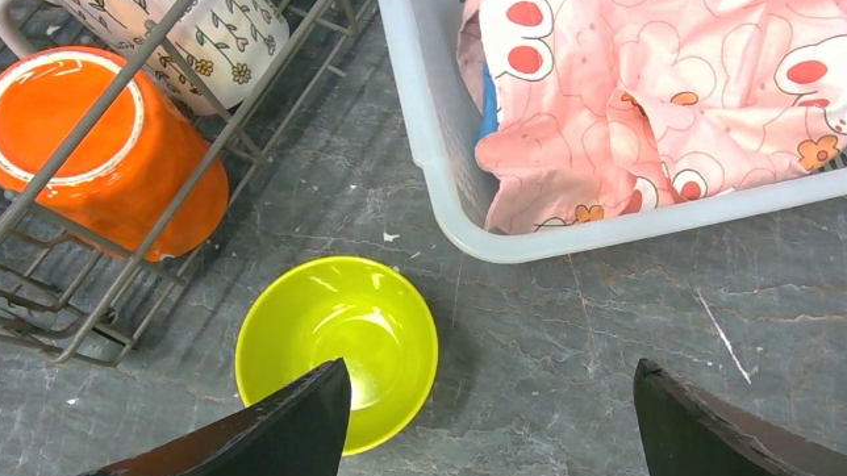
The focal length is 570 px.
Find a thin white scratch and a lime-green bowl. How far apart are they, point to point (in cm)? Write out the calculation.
Thin white scratch: pixel (699, 292), depth ≈ 37.9 cm
Lime-green bowl: pixel (338, 309), depth ≈ 35.9 cm
Gap in the image plane ≈ 23.5 cm
Depth gap = 37.9 - 35.9 = 2.0 cm
Straight-line distance = √(gap in the image plane² + depth gap²) = √(23.5² + 2.0²) = 23.6 cm
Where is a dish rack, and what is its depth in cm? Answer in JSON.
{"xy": [48, 289], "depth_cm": 36.3}
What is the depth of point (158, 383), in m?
0.36
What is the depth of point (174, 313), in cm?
37.6
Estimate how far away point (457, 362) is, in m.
0.37
